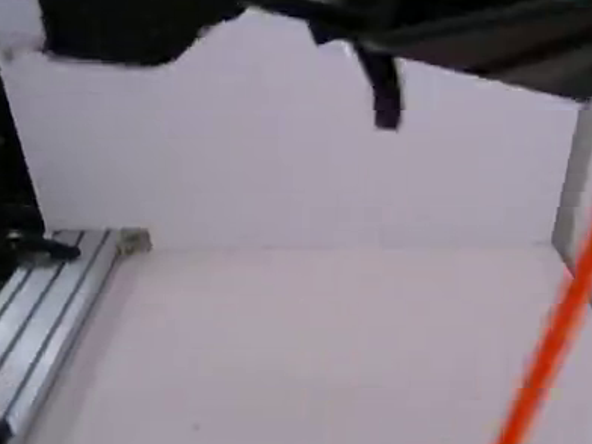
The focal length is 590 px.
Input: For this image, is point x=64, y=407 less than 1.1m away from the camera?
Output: yes
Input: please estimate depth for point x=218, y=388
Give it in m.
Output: Looks like 0.663m.
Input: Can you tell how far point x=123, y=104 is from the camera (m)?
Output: The depth is 0.810m.
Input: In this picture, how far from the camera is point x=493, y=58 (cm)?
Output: I'd estimate 12.1cm.
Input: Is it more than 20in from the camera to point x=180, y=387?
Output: yes
